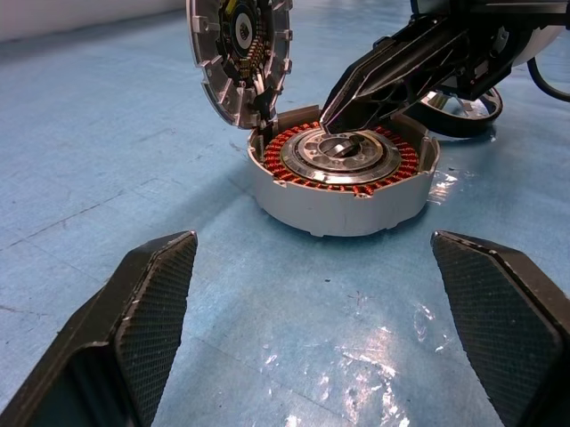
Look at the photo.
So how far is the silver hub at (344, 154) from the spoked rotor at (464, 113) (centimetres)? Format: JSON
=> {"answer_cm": 12.4}
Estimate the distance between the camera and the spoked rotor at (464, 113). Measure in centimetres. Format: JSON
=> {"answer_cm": 23.9}
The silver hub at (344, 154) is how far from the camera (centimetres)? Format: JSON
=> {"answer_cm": 16.9}
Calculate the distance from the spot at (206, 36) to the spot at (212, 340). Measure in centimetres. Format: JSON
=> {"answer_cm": 11.3}
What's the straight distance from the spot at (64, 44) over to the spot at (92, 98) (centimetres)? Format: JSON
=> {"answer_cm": 21.0}
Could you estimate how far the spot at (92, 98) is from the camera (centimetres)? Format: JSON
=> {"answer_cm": 29.9}
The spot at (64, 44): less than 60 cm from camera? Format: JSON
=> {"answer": true}
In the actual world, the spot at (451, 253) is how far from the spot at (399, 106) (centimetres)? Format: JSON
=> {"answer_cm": 8.8}
